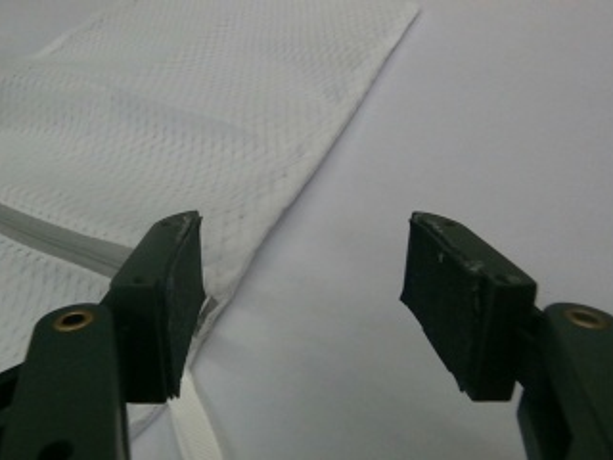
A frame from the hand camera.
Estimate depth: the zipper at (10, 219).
21.1 centimetres, roughly.
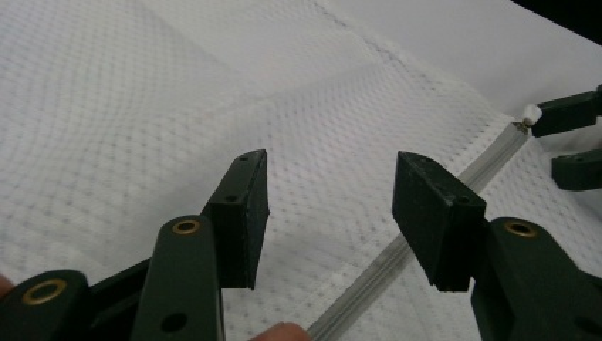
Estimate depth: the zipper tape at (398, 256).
15.4 centimetres, roughly.
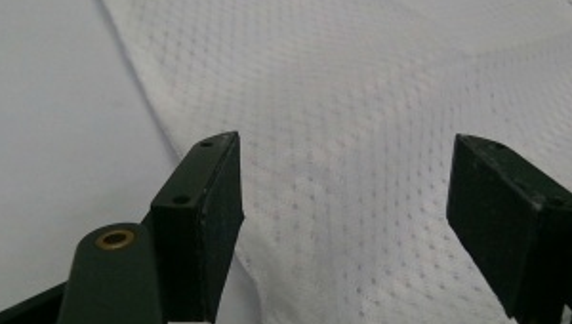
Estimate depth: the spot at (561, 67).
23.6 centimetres, roughly.
